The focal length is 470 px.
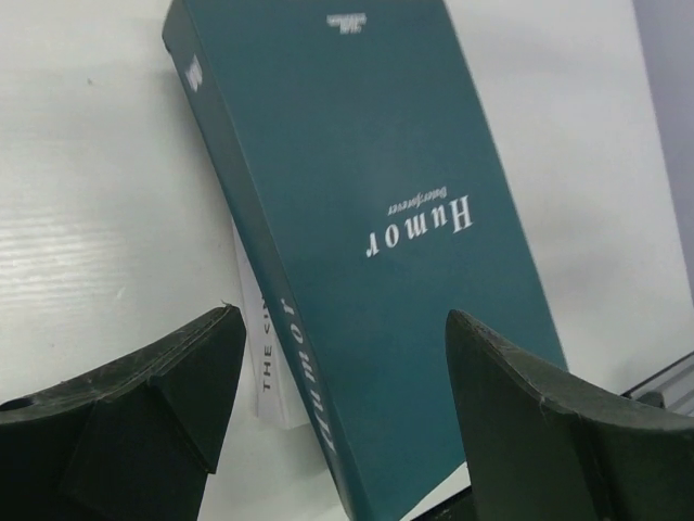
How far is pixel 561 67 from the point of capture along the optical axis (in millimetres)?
514

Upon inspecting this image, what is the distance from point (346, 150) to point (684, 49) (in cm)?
65.2

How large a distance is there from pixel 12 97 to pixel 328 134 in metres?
0.15

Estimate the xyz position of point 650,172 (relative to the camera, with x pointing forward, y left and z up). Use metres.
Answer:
(0.601, -0.396, 0.115)

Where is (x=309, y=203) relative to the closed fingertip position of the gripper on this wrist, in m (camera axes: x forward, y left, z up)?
(0.075, 0.016, 0.045)

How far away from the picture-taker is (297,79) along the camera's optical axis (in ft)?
0.76

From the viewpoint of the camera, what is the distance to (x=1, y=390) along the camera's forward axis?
0.21m

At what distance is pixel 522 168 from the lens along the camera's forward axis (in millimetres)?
447

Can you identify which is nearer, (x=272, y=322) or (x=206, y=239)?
(x=272, y=322)

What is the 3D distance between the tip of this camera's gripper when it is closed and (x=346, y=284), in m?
0.08

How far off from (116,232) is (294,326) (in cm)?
10.7

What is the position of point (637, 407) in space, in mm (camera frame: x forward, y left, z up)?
(72, -46, -23)

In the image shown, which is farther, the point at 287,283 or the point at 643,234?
the point at 643,234

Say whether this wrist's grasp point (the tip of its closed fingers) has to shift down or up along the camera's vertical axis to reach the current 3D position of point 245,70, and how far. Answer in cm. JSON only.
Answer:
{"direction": "up", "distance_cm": 10.5}

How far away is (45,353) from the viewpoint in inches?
8.72

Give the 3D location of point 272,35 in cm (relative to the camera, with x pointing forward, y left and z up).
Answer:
(22.6, 3.5, 10.8)

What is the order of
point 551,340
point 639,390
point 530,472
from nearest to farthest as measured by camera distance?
point 530,472 < point 551,340 < point 639,390

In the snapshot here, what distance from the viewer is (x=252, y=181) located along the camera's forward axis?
0.21 metres

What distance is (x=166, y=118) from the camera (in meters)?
0.27

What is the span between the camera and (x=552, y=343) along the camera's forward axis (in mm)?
305

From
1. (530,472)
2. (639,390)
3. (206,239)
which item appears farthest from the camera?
(639,390)

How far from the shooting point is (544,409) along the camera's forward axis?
7.0 cm

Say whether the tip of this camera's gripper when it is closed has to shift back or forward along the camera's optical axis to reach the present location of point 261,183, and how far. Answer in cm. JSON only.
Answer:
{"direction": "forward", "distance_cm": 6.3}

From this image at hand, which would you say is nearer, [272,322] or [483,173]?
[272,322]

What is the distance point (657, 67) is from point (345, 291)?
2.252ft

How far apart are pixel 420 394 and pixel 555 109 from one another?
387mm

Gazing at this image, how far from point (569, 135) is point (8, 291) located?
51.1 centimetres
